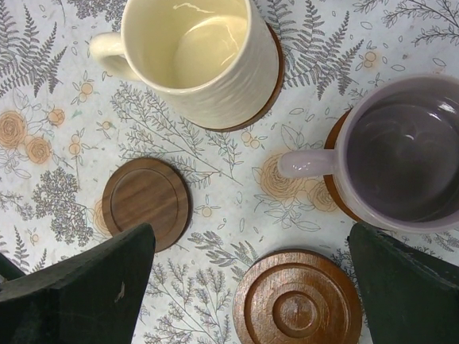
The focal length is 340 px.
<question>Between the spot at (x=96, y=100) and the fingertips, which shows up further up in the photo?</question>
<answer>the spot at (x=96, y=100)</answer>
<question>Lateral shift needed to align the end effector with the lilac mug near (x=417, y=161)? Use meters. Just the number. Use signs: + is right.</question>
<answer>0.130</answer>
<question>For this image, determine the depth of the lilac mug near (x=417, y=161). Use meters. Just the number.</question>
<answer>0.269</answer>
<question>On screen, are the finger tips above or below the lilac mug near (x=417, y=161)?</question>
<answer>below</answer>
